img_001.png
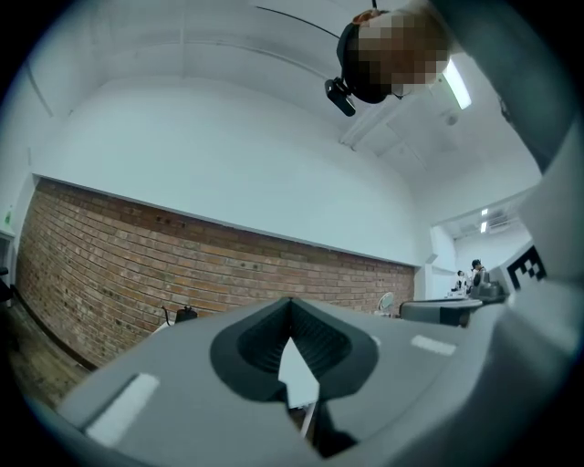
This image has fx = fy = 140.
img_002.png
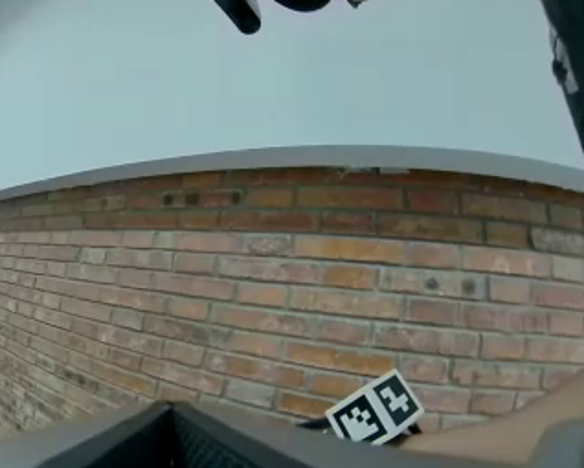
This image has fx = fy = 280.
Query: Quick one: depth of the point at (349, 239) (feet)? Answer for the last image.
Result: ~2.1 feet.
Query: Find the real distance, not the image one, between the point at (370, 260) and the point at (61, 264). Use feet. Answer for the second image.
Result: ~2.9 feet.
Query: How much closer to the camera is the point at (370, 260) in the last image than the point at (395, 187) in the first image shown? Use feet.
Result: 4.0 feet.
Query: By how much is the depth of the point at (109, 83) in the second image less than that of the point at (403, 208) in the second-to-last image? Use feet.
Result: 3.8 feet.
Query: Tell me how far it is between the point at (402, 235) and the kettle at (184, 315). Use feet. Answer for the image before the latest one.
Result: ~7.6 feet.
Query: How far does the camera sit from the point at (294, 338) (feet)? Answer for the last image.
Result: ~1.9 feet.
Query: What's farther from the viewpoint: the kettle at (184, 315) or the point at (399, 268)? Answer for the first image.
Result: The point at (399, 268).
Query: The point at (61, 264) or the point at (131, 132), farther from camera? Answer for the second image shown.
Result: The point at (61, 264).
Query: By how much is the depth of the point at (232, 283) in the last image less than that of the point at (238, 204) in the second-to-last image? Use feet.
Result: 0.6 feet.
